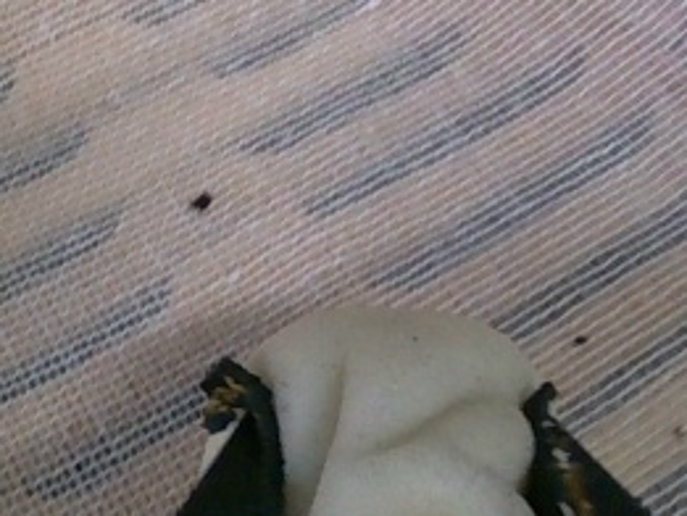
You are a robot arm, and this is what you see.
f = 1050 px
> Estimate, in the real 3D scene, the distance from point (448, 132) to point (111, 117). A rough figure will do. Write numbers in words.
five centimetres
> Measure how far point (132, 25) and point (588, 325) are from each other. A rough figure will do. Write numbers in words.
seven centimetres
> Please tell me the depth of point (448, 132) as seen from the camera. A rough figure will do. Write numbers in words.
fifteen centimetres
> What's the range from the camera to point (111, 117)? A rough figure will do. Write numbers in words.
fourteen centimetres
> how far point (127, 9) from point (238, 201)
A rough figure will do. Write numbers in words.
three centimetres
